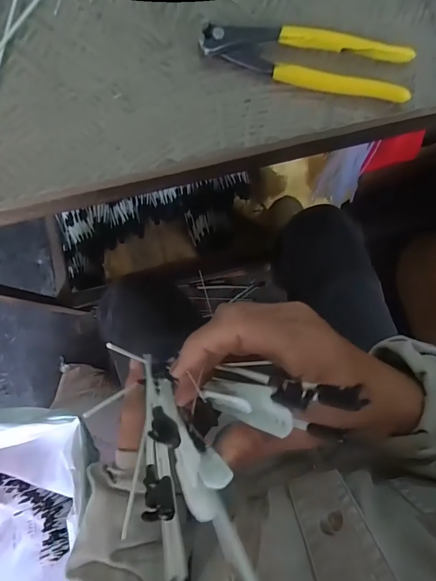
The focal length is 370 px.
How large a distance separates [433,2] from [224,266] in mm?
763

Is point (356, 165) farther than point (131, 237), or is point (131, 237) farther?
point (131, 237)

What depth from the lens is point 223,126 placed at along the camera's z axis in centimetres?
28.7

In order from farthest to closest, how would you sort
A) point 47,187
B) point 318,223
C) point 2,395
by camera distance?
point 2,395 → point 318,223 → point 47,187

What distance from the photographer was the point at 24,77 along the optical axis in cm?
29.3

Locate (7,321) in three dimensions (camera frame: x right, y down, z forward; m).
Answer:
(-0.614, 0.092, 1.073)

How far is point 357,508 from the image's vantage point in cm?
19.6

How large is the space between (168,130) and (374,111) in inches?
6.44

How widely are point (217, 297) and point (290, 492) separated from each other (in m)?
0.84

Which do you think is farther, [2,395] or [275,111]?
[2,395]

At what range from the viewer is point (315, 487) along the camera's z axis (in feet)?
0.76

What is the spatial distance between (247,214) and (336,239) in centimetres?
49.0

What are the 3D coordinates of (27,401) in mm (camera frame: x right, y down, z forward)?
(-545, 317, 1055)

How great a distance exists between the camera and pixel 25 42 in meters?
0.30

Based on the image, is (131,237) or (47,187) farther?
(131,237)

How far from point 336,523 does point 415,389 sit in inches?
3.44

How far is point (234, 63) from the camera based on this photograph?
0.29 meters

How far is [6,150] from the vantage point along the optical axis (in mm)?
284

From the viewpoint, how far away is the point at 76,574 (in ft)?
0.98

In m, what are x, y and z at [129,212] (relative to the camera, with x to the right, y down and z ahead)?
(-0.210, -0.187, 0.881)

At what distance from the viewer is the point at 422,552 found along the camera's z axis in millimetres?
174

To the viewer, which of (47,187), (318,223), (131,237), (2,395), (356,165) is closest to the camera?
(47,187)

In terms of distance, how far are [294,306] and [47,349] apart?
1030 millimetres
